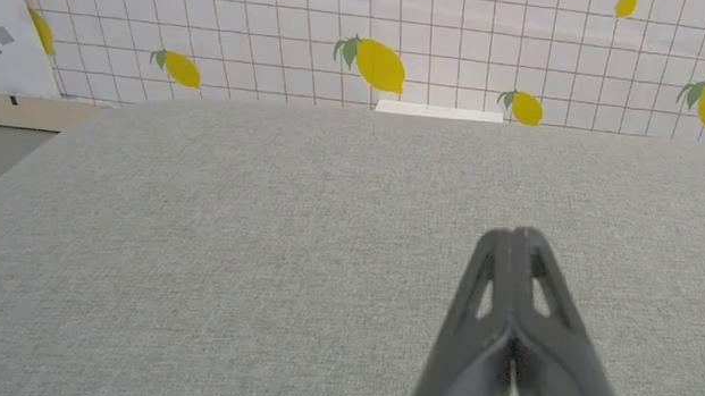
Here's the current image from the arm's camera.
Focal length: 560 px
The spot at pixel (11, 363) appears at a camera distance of 26.4 centimeters.
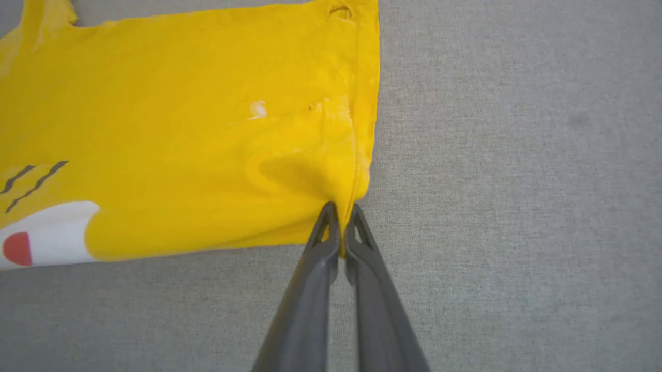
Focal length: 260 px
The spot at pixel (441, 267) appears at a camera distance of 15.5 centimeters.
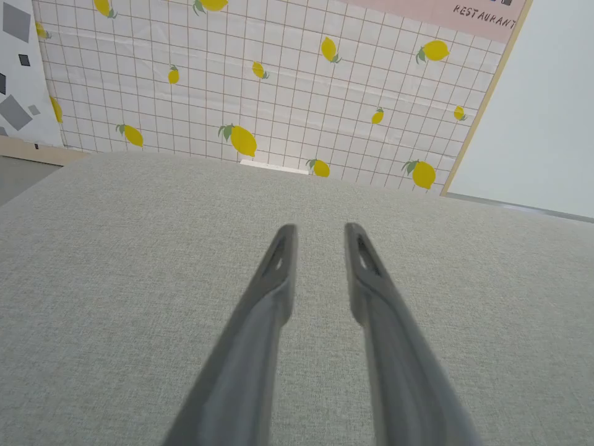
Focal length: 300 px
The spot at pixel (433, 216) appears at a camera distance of 39.3 centimeters.
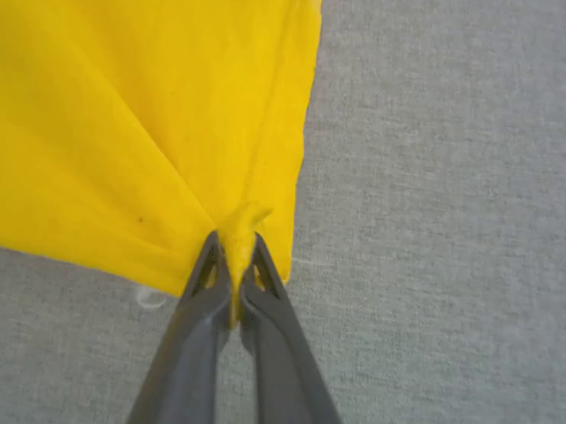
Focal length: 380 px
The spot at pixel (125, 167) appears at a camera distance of 14.8 centimeters.
